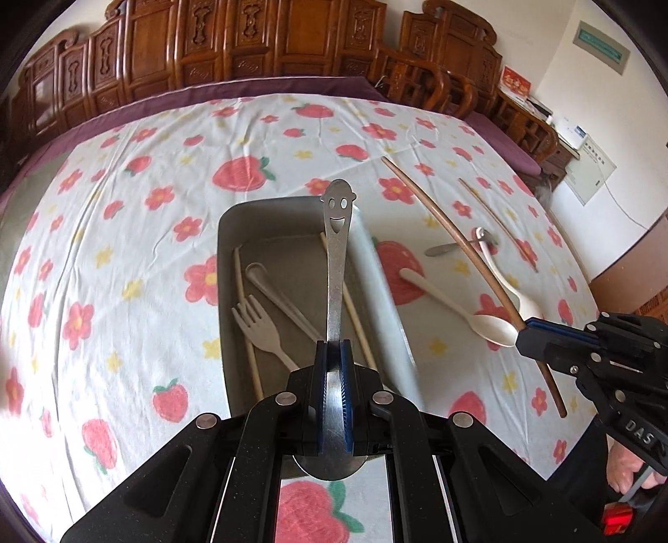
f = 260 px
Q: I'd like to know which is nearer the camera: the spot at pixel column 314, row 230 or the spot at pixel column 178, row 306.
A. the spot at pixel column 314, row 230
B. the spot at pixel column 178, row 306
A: B.
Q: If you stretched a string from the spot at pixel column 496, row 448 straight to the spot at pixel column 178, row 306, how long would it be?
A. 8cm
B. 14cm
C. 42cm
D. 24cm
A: D.
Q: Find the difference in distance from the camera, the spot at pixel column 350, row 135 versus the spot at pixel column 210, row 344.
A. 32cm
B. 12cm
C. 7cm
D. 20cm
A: D.
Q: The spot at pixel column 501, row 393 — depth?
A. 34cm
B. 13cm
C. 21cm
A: C.
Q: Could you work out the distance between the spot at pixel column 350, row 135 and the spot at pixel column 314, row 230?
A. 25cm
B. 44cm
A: A.
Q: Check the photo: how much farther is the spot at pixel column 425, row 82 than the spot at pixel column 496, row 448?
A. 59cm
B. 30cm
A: A.
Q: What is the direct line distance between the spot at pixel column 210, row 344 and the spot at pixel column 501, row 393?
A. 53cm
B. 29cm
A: B.
